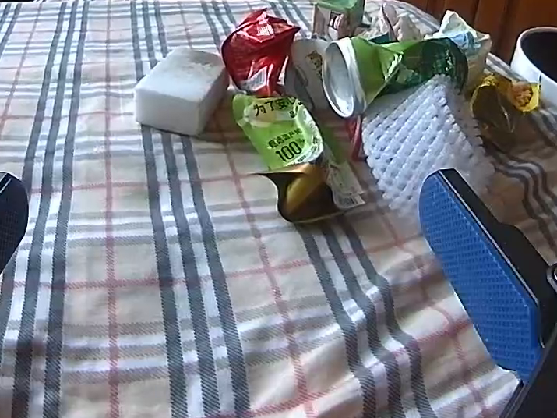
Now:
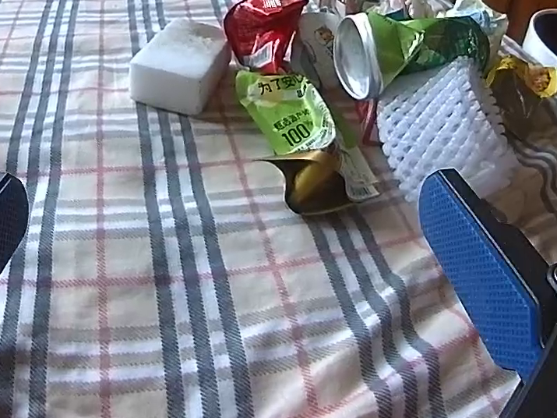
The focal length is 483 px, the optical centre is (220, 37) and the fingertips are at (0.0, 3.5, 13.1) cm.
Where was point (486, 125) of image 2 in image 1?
[461, 137]
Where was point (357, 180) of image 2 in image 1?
[345, 191]
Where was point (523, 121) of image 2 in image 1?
[507, 134]
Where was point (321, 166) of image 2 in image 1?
[310, 178]
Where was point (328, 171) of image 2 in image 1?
[316, 183]
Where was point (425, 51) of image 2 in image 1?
[404, 71]
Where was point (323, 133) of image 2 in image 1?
[313, 149]
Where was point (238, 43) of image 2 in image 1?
[235, 69]
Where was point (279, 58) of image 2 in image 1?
[273, 81]
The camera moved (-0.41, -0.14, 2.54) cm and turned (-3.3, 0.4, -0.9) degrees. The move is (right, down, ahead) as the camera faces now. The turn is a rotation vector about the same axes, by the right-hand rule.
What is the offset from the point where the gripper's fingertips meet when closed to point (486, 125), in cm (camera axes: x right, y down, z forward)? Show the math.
Same point in image 1: (461, 137)
Lens distortion: too large to triangulate
Depth by eye ≈ 19.5 cm
Right of the camera ≈ 12.2 cm
Down from the camera ≈ 4.0 cm
Offset = (right, down, depth) − fingertips = (12.2, 4.0, 19.5) − (0.0, 3.5, 13.1) = (12.2, 0.5, 6.4) cm
Between the fingers? no
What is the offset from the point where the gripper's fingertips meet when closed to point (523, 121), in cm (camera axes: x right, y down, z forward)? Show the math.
Same point in image 1: (507, 134)
Lens distortion: too large to triangulate
Depth by eye ≈ 28.9 cm
Right of the camera ≈ 21.4 cm
Down from the camera ≈ 5.9 cm
Offset = (right, down, depth) − fingertips = (21.4, 5.9, 28.9) − (0.0, 3.5, 13.1) = (21.4, 2.4, 15.8) cm
Between the fingers? no
